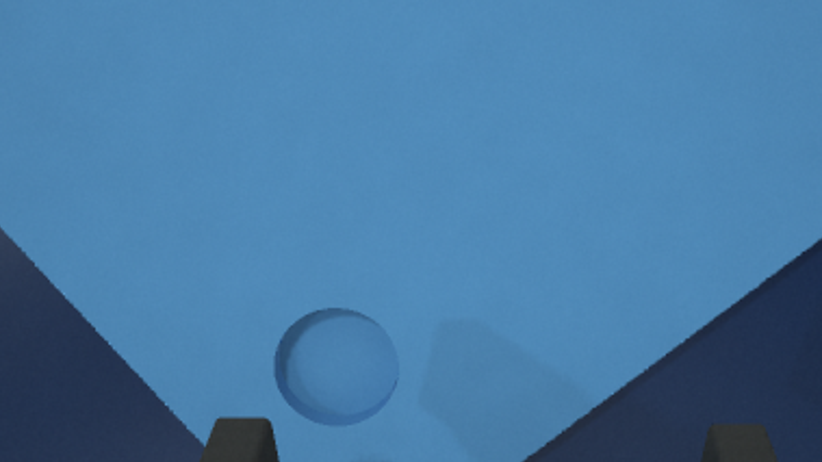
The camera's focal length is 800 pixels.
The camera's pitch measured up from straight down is 11°.
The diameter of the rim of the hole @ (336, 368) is 25 mm.
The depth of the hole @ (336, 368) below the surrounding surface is 5 mm.
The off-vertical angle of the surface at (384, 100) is 90°.
